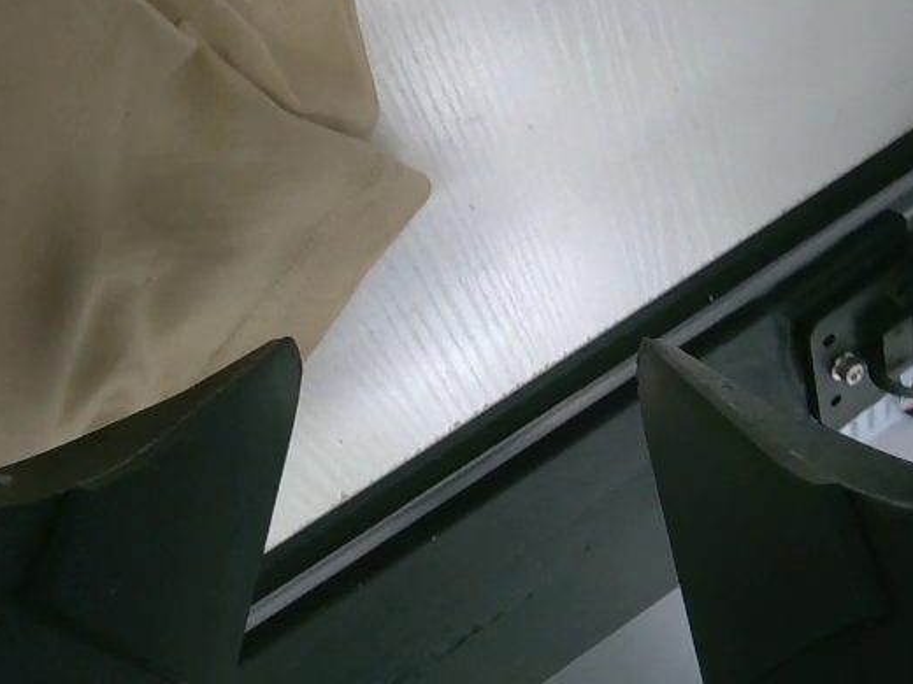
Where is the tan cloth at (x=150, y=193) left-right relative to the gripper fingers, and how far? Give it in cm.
6.7 centimetres to the left
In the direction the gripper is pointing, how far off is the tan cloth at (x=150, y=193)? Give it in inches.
0.9 inches
